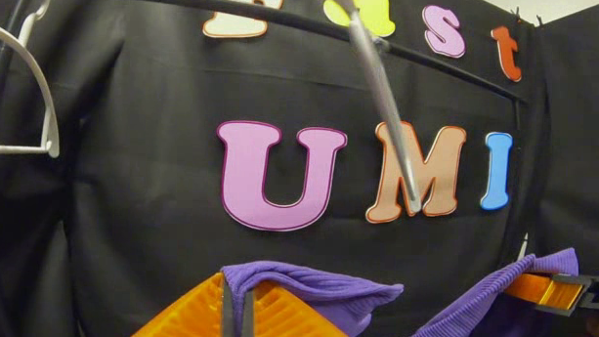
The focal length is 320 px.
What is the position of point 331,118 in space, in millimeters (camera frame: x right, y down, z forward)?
(78, -130, 723)

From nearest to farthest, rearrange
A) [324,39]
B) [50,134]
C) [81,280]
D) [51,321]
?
1. [50,134]
2. [51,321]
3. [81,280]
4. [324,39]

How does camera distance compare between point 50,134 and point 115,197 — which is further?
point 115,197

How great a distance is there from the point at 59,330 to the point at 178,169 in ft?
1.690

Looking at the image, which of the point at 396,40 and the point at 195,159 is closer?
the point at 195,159

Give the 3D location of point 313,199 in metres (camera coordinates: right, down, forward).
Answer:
(0.032, 0.081, 0.707)

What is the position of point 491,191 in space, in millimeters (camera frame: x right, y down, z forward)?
(602, 104, 840)

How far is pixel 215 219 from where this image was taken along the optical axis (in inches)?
25.47

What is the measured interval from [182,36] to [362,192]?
60.9 centimetres

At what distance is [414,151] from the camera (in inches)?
30.29

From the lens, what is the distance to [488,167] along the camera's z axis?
847 mm

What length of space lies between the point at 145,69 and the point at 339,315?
0.675 m

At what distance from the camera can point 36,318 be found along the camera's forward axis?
0.390m

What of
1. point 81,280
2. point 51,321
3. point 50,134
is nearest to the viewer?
point 50,134

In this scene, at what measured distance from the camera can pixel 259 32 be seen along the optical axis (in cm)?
69.0

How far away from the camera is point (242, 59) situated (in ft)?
2.236

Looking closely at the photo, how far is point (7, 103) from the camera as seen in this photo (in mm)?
289

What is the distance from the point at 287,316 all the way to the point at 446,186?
802 mm

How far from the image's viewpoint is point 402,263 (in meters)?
0.771

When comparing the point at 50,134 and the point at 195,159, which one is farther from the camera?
the point at 195,159

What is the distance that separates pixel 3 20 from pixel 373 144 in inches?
31.58

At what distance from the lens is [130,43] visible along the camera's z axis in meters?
0.585

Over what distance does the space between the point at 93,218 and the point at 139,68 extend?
15.68 inches
